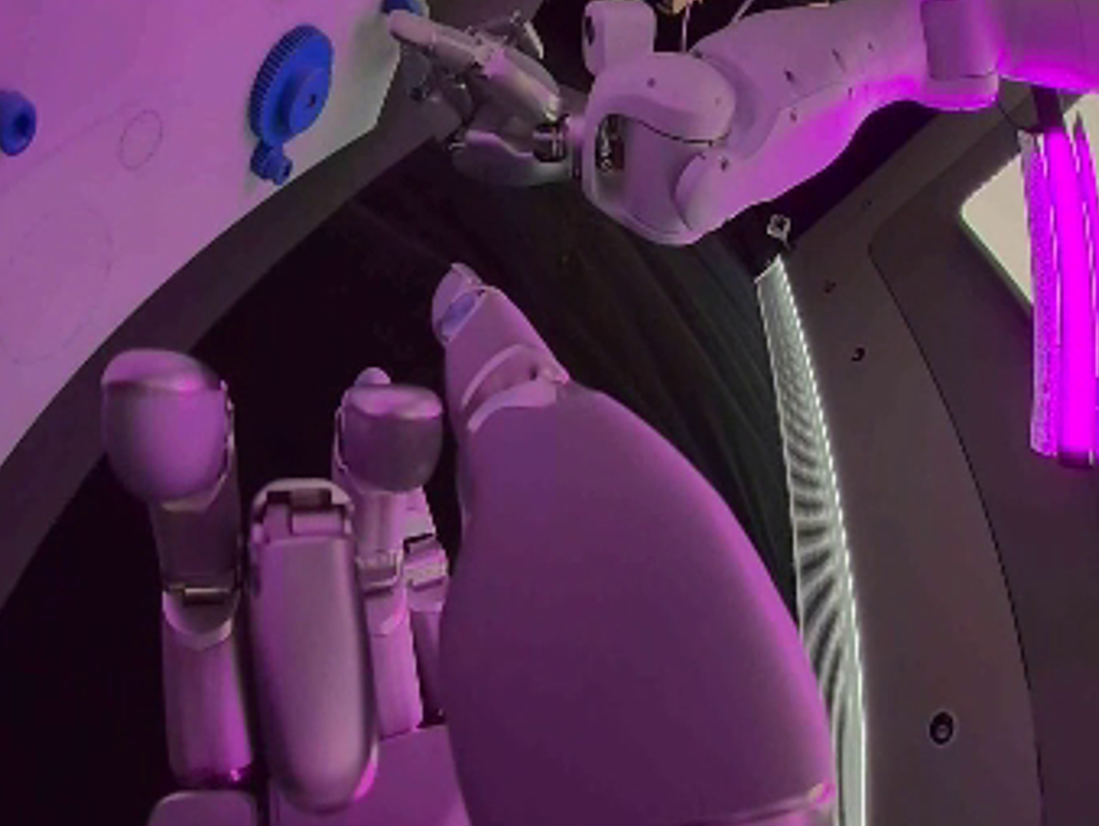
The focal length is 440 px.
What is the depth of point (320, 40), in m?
0.182
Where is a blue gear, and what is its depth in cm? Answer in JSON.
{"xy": [291, 92], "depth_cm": 18.4}
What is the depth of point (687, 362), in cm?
140.0
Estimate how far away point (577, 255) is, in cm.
120.6
